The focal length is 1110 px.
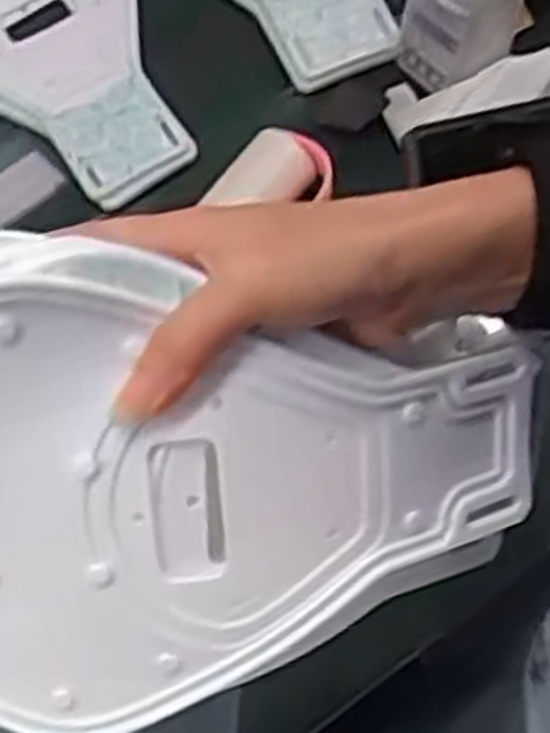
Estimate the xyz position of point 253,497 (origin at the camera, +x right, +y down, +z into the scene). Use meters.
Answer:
(-0.008, 0.046, 0.387)

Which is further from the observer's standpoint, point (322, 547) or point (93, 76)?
point (93, 76)

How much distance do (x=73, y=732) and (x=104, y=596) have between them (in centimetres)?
6.1

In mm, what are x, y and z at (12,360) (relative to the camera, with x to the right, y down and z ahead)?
(-84, -2, 355)

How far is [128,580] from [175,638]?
2.8cm

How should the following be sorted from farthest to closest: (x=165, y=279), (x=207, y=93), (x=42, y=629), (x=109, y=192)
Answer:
(x=207, y=93)
(x=109, y=192)
(x=42, y=629)
(x=165, y=279)

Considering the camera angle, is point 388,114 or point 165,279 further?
point 388,114

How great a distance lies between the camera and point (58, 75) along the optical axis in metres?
0.71

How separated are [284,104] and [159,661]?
2.391 ft

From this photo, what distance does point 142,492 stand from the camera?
0.38 meters

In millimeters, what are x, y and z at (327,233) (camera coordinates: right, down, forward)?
(17, -43, 363)

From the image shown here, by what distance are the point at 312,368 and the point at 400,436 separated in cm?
4.5

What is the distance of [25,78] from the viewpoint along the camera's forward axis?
70.7cm

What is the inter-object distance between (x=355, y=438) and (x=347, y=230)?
2.95 inches

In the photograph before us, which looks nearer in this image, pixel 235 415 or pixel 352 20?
pixel 235 415

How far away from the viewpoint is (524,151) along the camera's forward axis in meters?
0.39

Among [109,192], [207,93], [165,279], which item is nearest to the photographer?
[165,279]

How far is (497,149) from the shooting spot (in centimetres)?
39.9

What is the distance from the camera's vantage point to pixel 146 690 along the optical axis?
401mm

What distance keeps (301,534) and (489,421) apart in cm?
8.5

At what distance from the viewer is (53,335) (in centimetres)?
35.5

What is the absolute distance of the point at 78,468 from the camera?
37.0cm

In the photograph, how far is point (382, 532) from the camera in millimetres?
405
